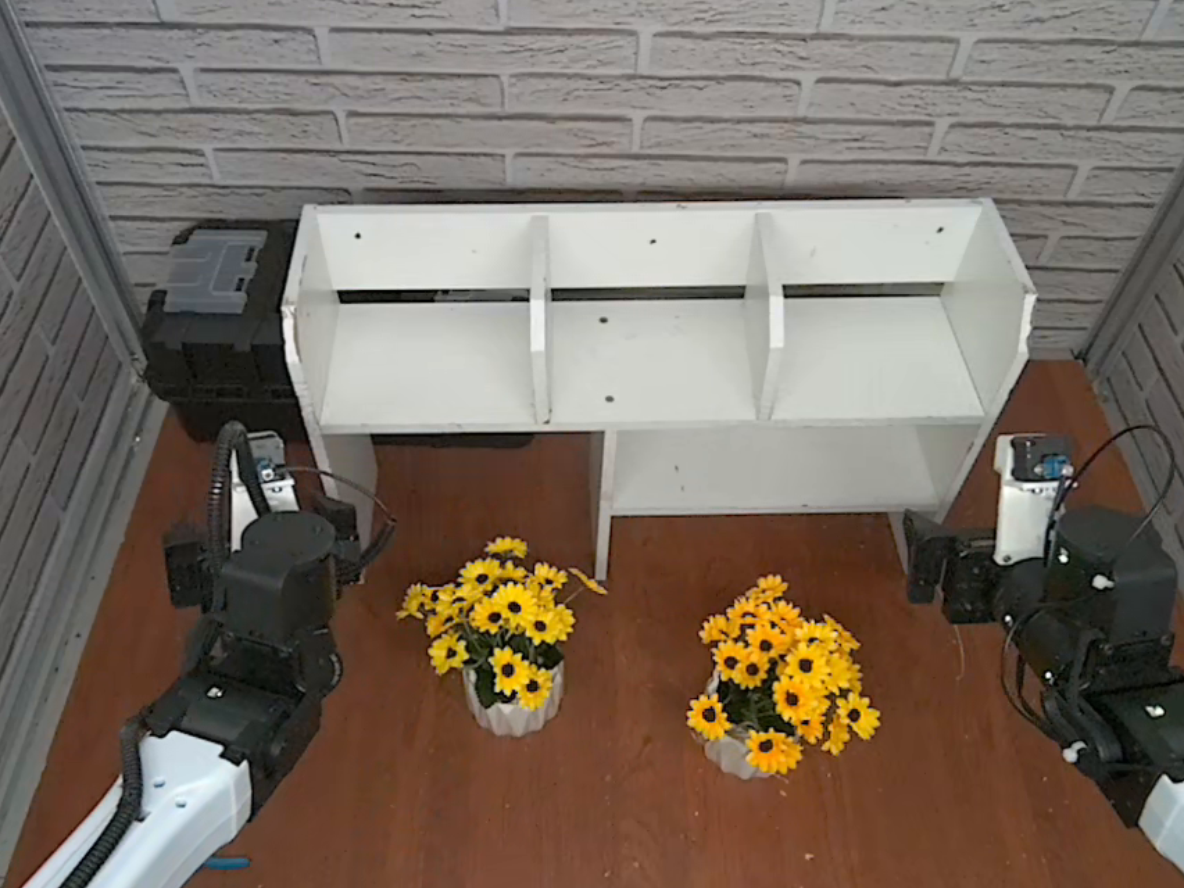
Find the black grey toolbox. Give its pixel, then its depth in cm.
(214, 339), 102.6 cm
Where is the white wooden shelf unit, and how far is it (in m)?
(729, 353), 0.894 m
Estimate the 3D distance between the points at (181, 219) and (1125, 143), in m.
1.027
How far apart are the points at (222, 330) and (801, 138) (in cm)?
63.1
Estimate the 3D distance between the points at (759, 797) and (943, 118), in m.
0.701
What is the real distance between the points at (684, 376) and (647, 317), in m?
0.064
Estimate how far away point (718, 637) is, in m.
0.840
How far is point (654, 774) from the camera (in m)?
0.904
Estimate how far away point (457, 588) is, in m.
0.842
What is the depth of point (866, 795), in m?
0.896
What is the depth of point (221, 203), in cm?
112.9
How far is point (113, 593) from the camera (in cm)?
102.0
